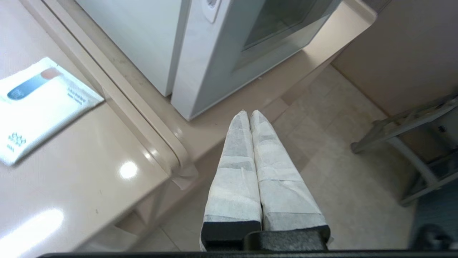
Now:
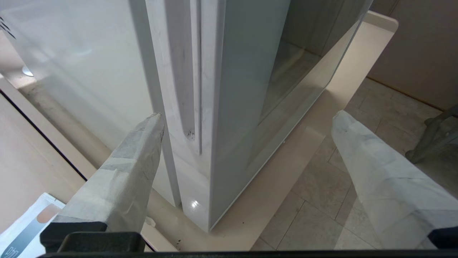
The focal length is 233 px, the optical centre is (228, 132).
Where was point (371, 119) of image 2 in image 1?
[332, 109]
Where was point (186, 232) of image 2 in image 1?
[169, 118]
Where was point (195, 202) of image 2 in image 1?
[188, 83]
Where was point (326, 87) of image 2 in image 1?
[303, 48]
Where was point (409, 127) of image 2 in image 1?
[360, 123]
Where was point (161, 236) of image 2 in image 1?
[151, 110]
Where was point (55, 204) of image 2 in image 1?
[57, 68]
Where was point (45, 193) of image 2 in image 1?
[47, 58]
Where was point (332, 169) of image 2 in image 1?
[288, 143]
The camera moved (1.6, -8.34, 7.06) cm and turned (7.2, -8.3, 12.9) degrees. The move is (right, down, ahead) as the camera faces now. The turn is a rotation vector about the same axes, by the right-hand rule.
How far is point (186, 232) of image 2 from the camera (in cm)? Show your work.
Same point in image 1: (169, 118)
Lens distortion: small
Without the rotation = (169, 118) rotated by (-7.2, 8.3, -12.9) degrees = (205, 157)
Parallax in y = 157 - 232 = -75 px
Pixels from centre = 157 - 132 = 25 px
Depth = (focal length * move down - pixels from centre * move ahead) / parallax = (233 * (-8.34) - 25 * 7.06) / (-75) = (-1943.22 - 176.5) / (-75) = -2119.72 / (-75) = 28.3 cm
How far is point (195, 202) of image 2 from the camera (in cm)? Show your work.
Same point in image 1: (188, 83)
Lens distortion: small
Without the rotation = (188, 83) rotated by (-7.2, 8.3, -12.9) degrees = (216, 119)
Parallax in y = 119 - 202 = -83 px
Pixels from centre = 119 - 132 = -13 px
Depth = (focal length * move down - pixels from centre * move ahead) / parallax = (233 * (-8.34) - (-13) * 7.06) / (-83) = (-1943.22 - (-91.78)) / (-83) = -1851.44 / (-83) = 22.3 cm
